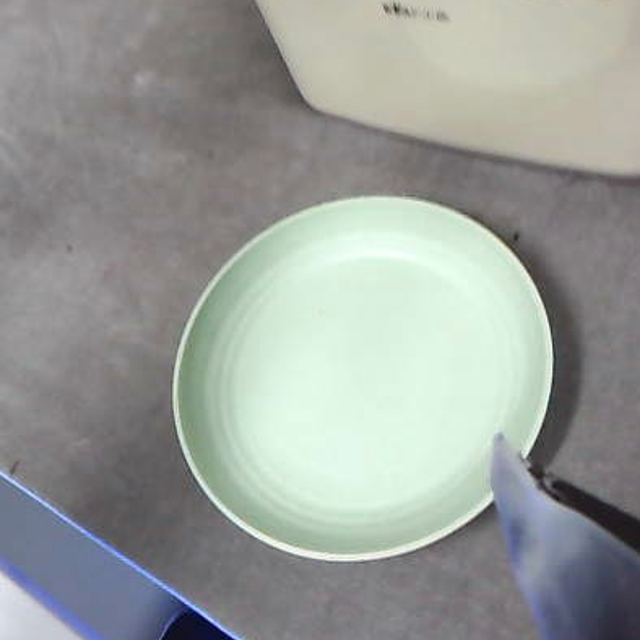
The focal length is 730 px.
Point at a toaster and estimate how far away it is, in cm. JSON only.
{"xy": [496, 39], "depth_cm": 31.9}
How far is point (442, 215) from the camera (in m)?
0.39
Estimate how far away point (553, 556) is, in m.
0.11
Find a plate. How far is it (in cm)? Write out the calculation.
Pixel: (366, 372)
Endpoints: (172, 379), (551, 379)
Apparent size = 551 - 172 = 379 px
Physical size ≈ 19.6 cm
Depth = focal length * physical size / apparent size = 730 * 19.6 / 379 = 37.8 cm
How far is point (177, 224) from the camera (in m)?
0.49
